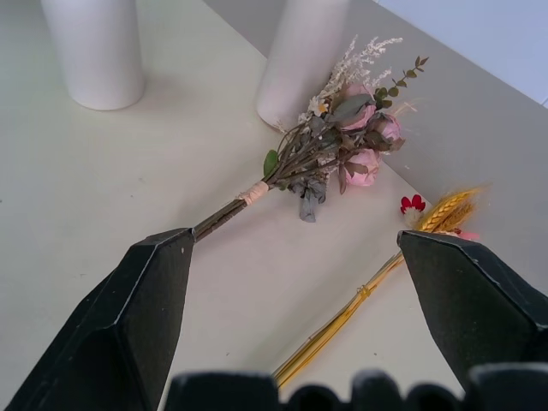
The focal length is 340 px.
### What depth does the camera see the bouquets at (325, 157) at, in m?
approx. 0.304 meters

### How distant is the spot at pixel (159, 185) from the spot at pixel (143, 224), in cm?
approx. 4.4 centimeters

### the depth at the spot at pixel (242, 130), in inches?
approx. 14.9 inches

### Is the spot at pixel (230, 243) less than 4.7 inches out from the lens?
no

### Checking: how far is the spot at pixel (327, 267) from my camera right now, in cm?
approx. 29.0 centimeters

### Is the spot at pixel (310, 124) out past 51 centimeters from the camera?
no

